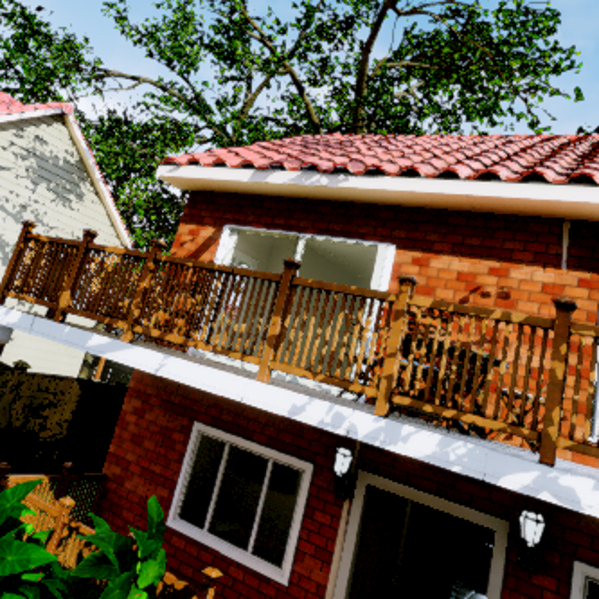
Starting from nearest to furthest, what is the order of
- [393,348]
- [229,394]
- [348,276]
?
[393,348] < [229,394] < [348,276]

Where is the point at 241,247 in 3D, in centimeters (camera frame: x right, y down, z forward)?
(-117, -111, 1151)

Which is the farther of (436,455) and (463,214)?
(463,214)

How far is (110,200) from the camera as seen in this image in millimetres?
18161

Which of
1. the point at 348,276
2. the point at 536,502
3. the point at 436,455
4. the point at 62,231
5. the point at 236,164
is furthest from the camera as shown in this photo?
the point at 62,231

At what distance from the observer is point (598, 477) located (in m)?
4.39

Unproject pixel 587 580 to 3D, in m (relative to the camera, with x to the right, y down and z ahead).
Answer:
(2.82, 2.67, 6.41)

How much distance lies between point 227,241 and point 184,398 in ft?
8.25

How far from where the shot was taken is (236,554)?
8165 millimetres

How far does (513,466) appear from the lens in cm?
408

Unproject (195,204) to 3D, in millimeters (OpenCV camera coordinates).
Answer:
(-1845, -1719, 9908)

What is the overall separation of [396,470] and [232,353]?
3.13 m

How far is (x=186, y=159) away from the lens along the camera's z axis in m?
9.61

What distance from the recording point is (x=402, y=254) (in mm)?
7963

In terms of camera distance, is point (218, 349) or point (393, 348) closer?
point (393, 348)

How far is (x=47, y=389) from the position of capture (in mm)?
14294

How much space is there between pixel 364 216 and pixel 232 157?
2.48 meters

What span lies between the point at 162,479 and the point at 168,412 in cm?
91

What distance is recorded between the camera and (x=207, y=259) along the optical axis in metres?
9.50

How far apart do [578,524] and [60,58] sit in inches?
1381

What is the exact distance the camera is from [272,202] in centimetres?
915

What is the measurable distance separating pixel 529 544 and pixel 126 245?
15739 millimetres

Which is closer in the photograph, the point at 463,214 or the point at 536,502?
the point at 536,502
